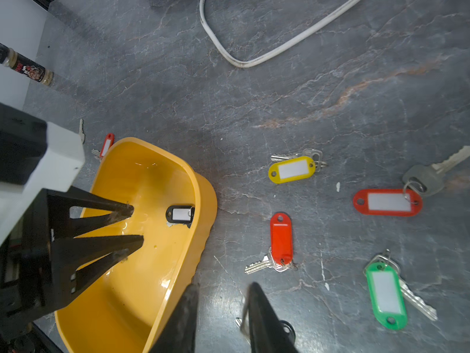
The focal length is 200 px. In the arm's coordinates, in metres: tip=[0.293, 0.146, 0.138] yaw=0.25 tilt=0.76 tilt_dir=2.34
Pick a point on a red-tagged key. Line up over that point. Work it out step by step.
Red-tagged key: pixel (280, 223)
Where the gripper would land: (276, 247)
Offset right in the image ≈ 0.005 m
Offset up in the image ≈ 0.024 m
Image right, in the arm's axes = (cos(yaw), sin(yaw)) = (cos(0.25), sin(0.25)) = (0.969, 0.247)
Image up, in the arm's axes = (-sin(yaw), cos(yaw)) = (-0.247, 0.969)
Move = offset right · image right + offset up · image up = 0.005 · (0.969, 0.247) + 0.024 · (-0.247, 0.969) = (-0.001, 0.024) m
New position = tip + move = (0.293, 0.146) + (-0.001, 0.024) = (0.292, 0.170) m
Length of the move = √((-0.001)² + 0.024²) = 0.024 m
Lined up before the move (within 0.02 m)? 0.024 ≥ 0.02, so no
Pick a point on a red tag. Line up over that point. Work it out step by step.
Red tag: pixel (374, 201)
Where the gripper would land: (276, 247)
Offset right in the image ≈ 0.089 m
Offset up in the image ≈ 0.043 m
Image right, in the arm's axes = (cos(yaw), sin(yaw)) = (cos(0.25), sin(0.25)) = (0.969, 0.247)
Image up, in the arm's axes = (-sin(yaw), cos(yaw)) = (-0.247, 0.969)
Move = offset right · image right + offset up · image up = 0.089 · (0.969, 0.247) + 0.043 · (-0.247, 0.969) = (0.076, 0.064) m
New position = tip + move = (0.293, 0.146) + (0.076, 0.064) = (0.369, 0.210) m
Length of the move = √(0.076² + 0.064²) = 0.099 m
Lined up before the move (within 0.02 m)? 0.099 ≥ 0.02, so no
